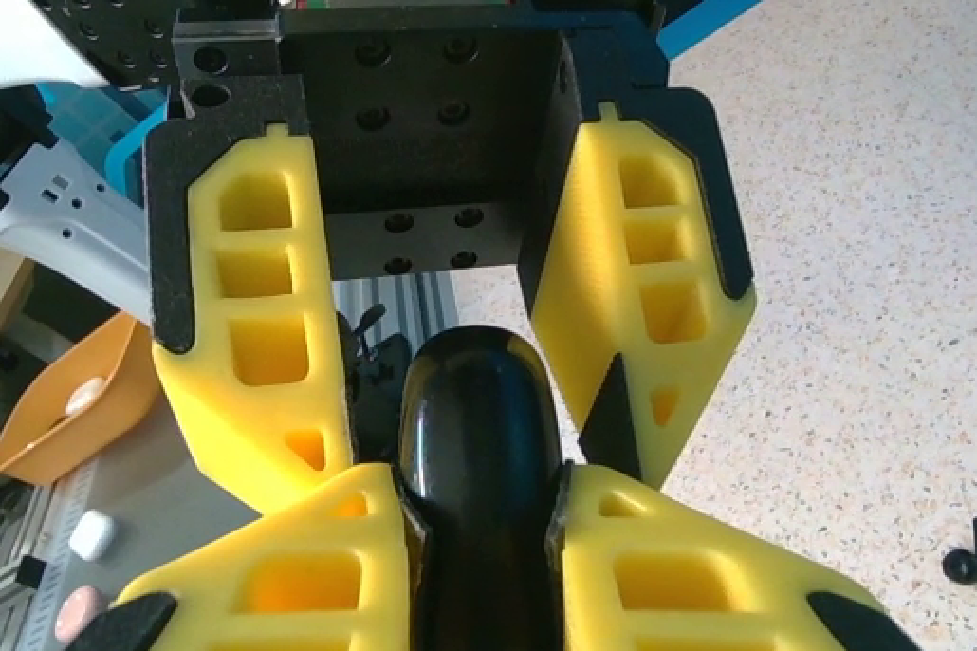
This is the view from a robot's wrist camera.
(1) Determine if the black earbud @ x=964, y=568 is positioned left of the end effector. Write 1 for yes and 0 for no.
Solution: 0
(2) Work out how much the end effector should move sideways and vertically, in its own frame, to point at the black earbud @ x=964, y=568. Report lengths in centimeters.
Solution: It's 21.6 centimeters to the right and 20.7 centimeters down in the gripper's frame.
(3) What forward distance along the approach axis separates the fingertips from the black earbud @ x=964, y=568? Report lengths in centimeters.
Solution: Roughly 16.2 centimeters ahead of the tips.
